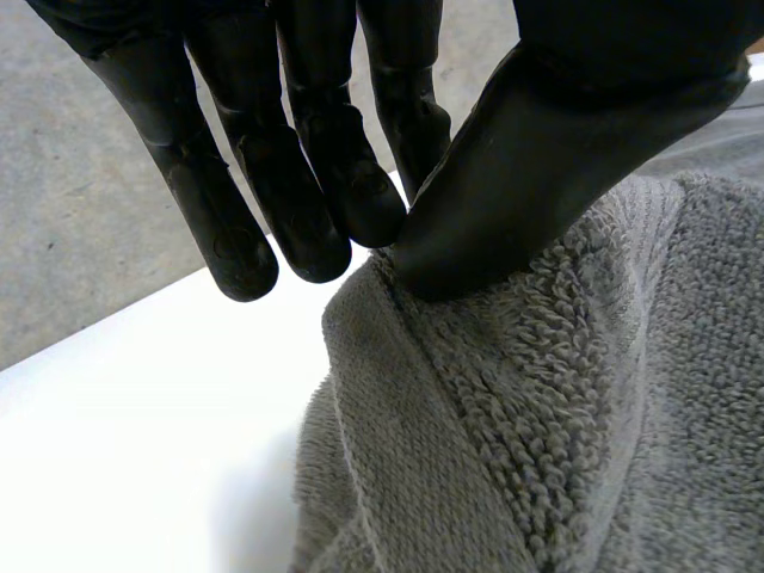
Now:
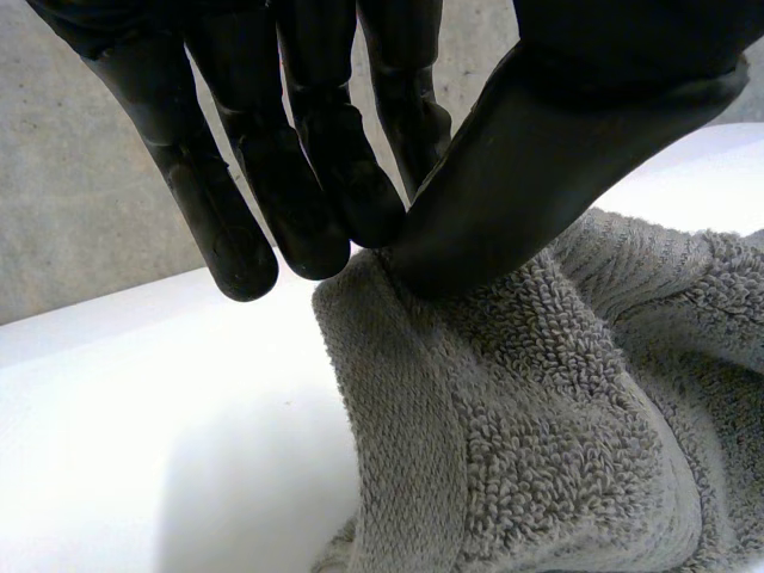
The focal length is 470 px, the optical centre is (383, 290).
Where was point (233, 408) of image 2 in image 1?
[24, 540]
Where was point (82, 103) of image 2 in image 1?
out of view
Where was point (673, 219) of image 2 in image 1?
hidden
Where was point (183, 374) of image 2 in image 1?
out of view
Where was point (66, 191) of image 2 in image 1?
out of view
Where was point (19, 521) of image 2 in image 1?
out of view
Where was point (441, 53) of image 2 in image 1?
hidden
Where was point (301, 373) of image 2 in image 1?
[117, 465]
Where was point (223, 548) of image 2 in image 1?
out of view
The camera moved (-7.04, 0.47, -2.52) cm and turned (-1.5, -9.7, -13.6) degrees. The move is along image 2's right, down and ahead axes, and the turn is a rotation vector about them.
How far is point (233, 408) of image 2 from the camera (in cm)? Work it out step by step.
In image 1: (24, 540)
Lens distortion: small
Corrected for the turn = (24, 540) rotated by (1.5, 9.7, 13.6) degrees = (99, 427)
Shift in x = 99 − 233 = -134 px
Pixels from centre = 99 − 383 = -284 px
Depth = (focal length × move right − pixels from centre × move ahead) ÷ shift = (470 × (-7.04) − (-284) × (-2.52)) ÷ (-134) = (-3308.8 − 715.68) ÷ (-134) = -4024.48 ÷ (-134) = 30.0 cm
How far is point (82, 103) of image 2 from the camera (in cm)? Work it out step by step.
In image 1: out of view, so can't triangulate
Depth by eye ≈ 51.4 cm
